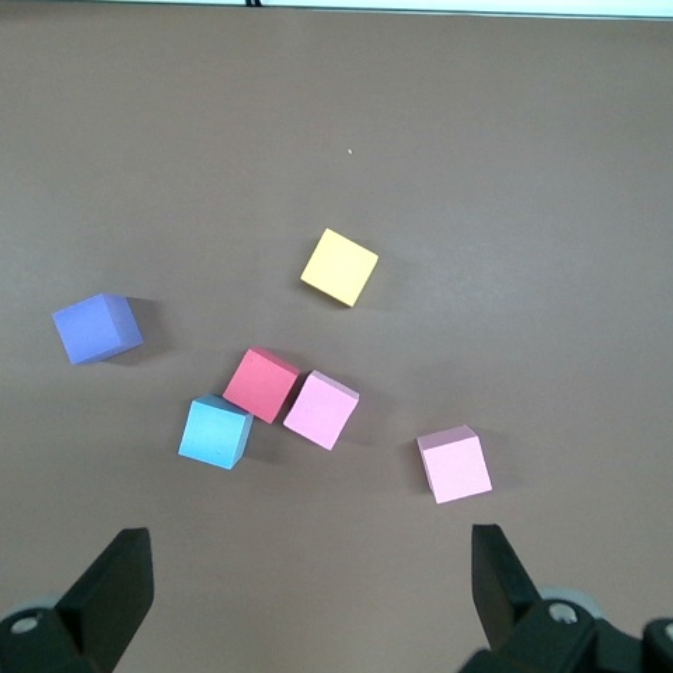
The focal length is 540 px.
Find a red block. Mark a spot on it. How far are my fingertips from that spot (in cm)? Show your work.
Where the fingertips would meet: at (312, 536), depth ≈ 16.4 cm
Red block: at (262, 382), depth ≈ 58.0 cm
Forward = object depth − fingertip depth = 58.0 − 16.4 = 41.6 cm
Right of the fingertips ≈ -8.0 cm
Down from the fingertips ≈ -1.3 cm
Total distance = √(forward² + right² + down²) = √(41.6² + (-8.0)² + (-1.3)²) = 42.4 cm
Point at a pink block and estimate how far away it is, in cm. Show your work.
Pixel: (452, 452)
Edge pixels: (446, 431), (463, 496)
Apparent size = √((463 − 446)² + (496 − 431)²) = 67 px
Physical size ≈ 7.1 cm
Depth = focal length × physical size ÷ apparent size = 540 × 7.1 ÷ 67 = 57.2 cm
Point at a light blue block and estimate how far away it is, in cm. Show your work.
Pixel: (219, 426)
Edge pixels: (207, 461), (225, 401)
Apparent size = √((225 − 207)² + (461 − 401)²) = 63 px
Physical size ≈ 6.7 cm
Depth = focal length × physical size ÷ apparent size = 540 × 6.7 ÷ 63 = 57.4 cm
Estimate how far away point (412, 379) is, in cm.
63.3
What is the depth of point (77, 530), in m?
0.64
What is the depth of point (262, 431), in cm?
64.0
